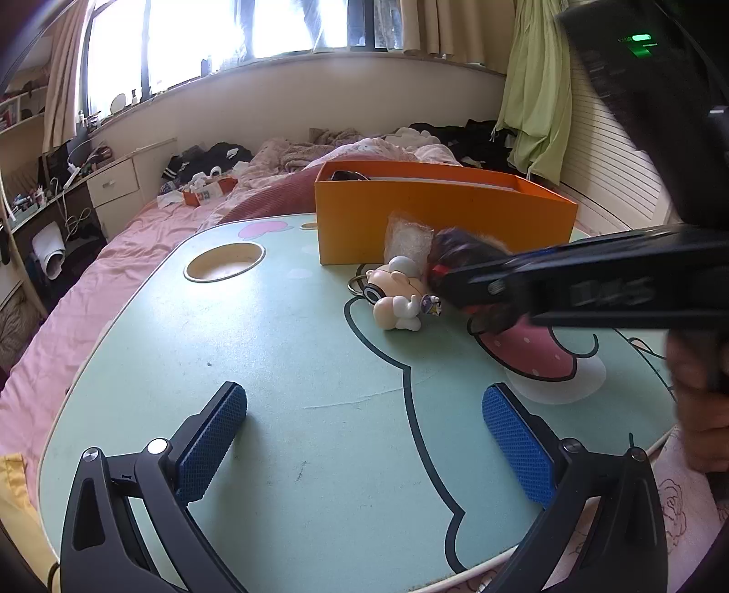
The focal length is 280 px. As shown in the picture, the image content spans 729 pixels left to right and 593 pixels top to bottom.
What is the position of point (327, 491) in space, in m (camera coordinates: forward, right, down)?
(0.083, -0.012, 0.067)

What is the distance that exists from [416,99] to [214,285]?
142.5 centimetres

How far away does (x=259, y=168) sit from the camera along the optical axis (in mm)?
1008

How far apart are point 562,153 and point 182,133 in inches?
72.43

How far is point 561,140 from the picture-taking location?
71.7cm

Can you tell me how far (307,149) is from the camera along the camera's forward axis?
1001 millimetres

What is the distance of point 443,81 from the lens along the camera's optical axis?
3.438ft

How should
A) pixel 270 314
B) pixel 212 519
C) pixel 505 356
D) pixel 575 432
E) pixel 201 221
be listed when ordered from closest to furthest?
pixel 212 519, pixel 575 432, pixel 505 356, pixel 270 314, pixel 201 221

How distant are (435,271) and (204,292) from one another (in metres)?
0.17

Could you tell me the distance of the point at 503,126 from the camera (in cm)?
91.2

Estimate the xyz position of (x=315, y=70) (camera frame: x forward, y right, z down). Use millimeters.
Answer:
(1002, -229, -1151)

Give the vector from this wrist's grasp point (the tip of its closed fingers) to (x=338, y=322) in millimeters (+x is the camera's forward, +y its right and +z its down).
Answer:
(31, -13, -24)

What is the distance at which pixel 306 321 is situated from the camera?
0.16m

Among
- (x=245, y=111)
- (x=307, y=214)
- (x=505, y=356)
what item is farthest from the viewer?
(x=245, y=111)

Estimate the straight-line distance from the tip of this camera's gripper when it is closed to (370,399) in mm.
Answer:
15

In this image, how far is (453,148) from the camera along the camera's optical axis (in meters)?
1.14

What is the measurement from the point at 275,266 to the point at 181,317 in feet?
0.29

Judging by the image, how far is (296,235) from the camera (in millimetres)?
275

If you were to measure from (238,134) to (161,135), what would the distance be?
20.55 inches

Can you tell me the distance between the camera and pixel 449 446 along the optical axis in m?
0.10

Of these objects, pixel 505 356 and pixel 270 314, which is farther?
pixel 270 314

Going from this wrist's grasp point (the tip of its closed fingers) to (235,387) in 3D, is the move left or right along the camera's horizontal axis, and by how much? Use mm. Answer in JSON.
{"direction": "left", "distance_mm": 51}

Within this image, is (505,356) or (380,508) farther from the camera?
(505,356)

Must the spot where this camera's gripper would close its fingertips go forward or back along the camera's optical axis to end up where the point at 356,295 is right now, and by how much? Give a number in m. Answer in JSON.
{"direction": "forward", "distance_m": 0.053}

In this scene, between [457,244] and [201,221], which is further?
[201,221]

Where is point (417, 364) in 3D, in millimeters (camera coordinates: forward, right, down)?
(134, 27, 30)

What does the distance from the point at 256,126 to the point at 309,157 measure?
498 millimetres
